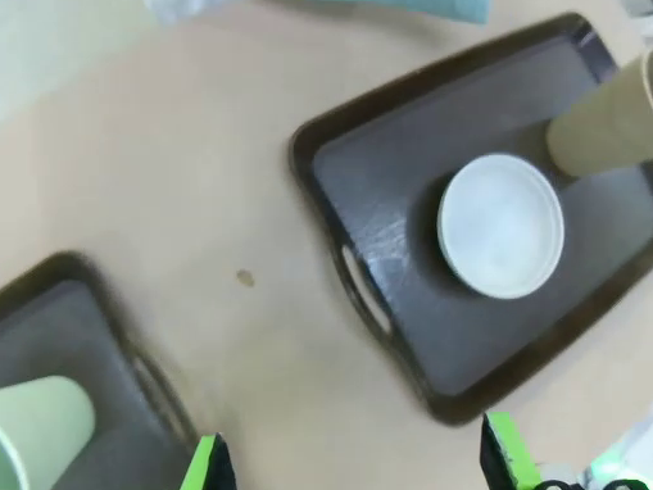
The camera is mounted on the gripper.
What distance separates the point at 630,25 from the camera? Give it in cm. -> Approximately 54.2 cm.
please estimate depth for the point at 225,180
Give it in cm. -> Approximately 38.1 cm.
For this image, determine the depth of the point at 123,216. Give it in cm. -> Approximately 35.4 cm.
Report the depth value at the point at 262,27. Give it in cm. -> Approximately 40.2 cm.
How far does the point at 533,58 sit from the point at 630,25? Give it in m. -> Approximately 0.262 m.
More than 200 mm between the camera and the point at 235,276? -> Yes.
